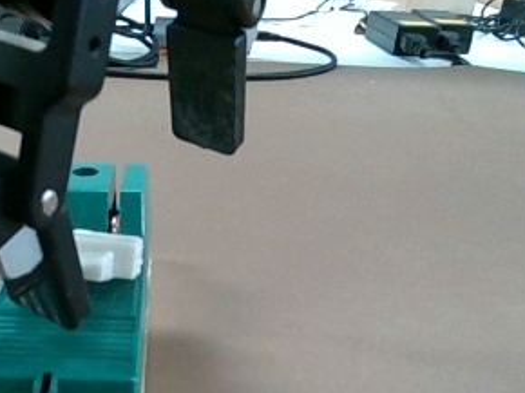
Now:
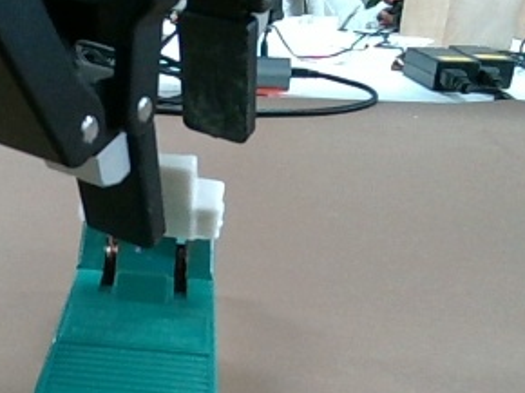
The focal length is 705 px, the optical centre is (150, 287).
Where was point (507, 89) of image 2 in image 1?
[465, 55]
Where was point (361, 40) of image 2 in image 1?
[326, 2]
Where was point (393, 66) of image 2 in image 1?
[356, 29]
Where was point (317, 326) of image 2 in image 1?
[257, 290]
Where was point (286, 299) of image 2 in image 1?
[230, 263]
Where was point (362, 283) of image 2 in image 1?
[305, 247]
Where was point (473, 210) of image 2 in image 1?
[419, 176]
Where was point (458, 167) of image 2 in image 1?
[409, 133]
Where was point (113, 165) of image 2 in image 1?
moved
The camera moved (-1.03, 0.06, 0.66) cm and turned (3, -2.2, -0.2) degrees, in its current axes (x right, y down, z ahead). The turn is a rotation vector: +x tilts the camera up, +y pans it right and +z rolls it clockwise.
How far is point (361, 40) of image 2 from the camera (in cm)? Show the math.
Same point in image 1: (326, 2)
Lens distortion: small
With the camera's turn undone = (326, 2) rotated by (-3, 2.2, 0.2) degrees = (352, 42)
Disparity in x = 352 − 361 = -9 px, too small to triangulate
Depth ≈ 102.5 cm
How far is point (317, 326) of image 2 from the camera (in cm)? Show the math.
Same point in image 1: (257, 290)
Lens distortion: small
With the camera's turn undone = (257, 290) rotated by (-3, 2.2, 0.2) degrees = (285, 328)
Disparity in x = 285 − 317 = -32 px
Pixels from centre = 285 − 150 = 135 px
Depth = (focal length × move right − pixels from centre × move ahead) / disparity = (705 × (-1.03) − 135 × 0.66) / (-32) = (-726.15 − 89.1) / (-32) = -815.25 / (-32) = 25.5 cm
